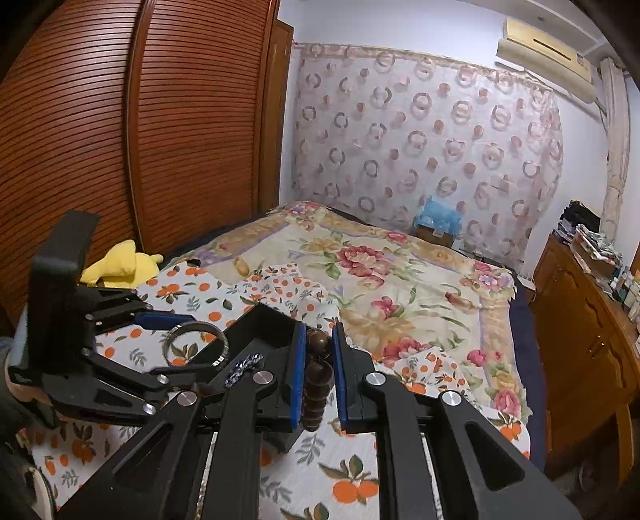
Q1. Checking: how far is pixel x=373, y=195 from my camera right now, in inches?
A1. Approximately 78.3 in.

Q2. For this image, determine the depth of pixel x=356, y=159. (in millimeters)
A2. Approximately 1906 mm.

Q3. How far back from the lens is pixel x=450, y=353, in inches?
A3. Approximately 25.8 in.

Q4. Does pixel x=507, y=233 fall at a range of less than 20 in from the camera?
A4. No.

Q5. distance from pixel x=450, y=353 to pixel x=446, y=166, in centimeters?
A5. Approximately 152.6 cm.

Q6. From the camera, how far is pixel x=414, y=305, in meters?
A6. Approximately 0.851 m.

